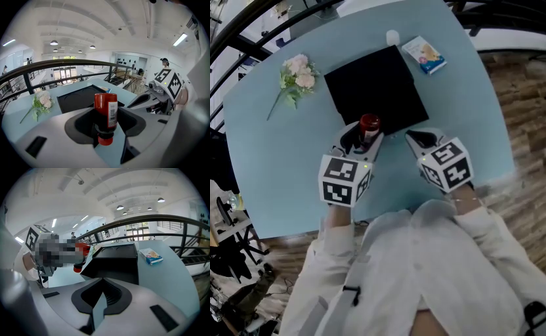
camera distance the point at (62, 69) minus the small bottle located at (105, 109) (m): 4.0
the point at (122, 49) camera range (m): 3.7
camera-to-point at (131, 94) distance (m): 0.4
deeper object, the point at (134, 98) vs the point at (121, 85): point at (121, 85)
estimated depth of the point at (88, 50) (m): 5.1
